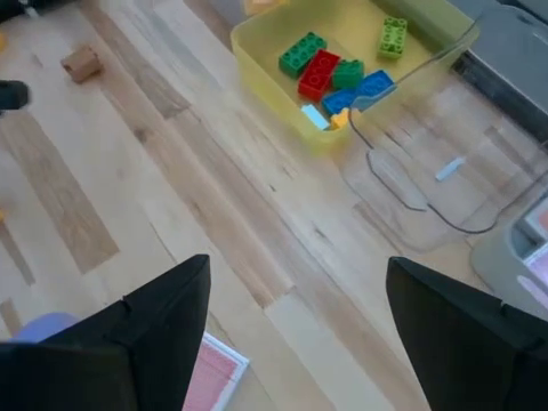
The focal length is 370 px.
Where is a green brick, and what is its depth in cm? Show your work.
Location: (299, 55)
Endpoints: (284, 72), (319, 37)
Size in pixels = sqrt((319 - 284)**2 + (72 - 37)**2) = 49 px
Real size ~ 6.9 cm
Distance = focal length * real size / size in pixels = 370 * 6.9 / 49 = 52.1 cm
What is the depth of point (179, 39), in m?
0.527
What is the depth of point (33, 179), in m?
0.443
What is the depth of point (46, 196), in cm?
43.5
